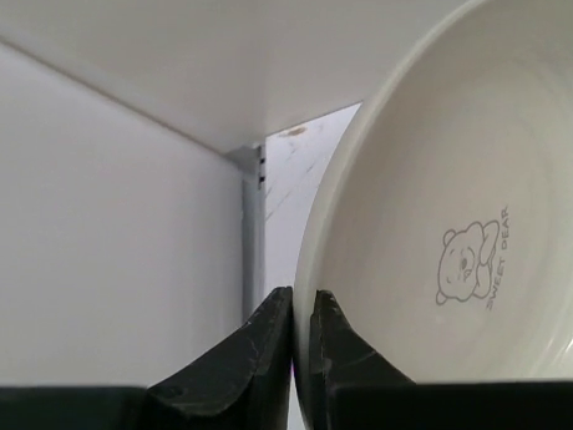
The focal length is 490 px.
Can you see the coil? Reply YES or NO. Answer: NO
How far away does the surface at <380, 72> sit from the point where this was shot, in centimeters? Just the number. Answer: 58.5
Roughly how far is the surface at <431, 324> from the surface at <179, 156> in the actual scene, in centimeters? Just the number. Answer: 61.5
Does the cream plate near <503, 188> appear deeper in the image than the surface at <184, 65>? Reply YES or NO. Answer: NO
